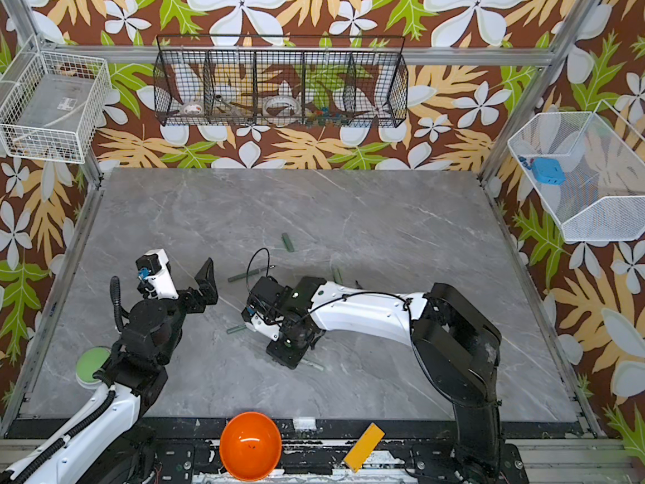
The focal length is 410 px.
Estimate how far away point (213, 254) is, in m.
1.055
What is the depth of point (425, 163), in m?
1.240
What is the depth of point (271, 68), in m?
0.965
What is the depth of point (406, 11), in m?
0.885
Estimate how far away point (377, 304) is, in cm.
56.5
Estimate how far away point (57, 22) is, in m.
0.908
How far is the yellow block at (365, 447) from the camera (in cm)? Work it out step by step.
Endpoints: (349, 466), (381, 428)
Real size ≈ 8.9 cm
Size in pixels = √((381 - 349)² + (466 - 428)²) = 50 px
Distance = focal length × real size / size in pixels = 410 × 8.9 / 50 = 73.0 cm
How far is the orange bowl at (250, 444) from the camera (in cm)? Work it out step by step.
Endpoints: (227, 421), (273, 468)
Real size ≈ 11.4 cm
Size in pixels = √((273 - 227)² + (468 - 421)²) = 66 px
Distance = focal length × real size / size in pixels = 410 × 11.4 / 66 = 70.8 cm
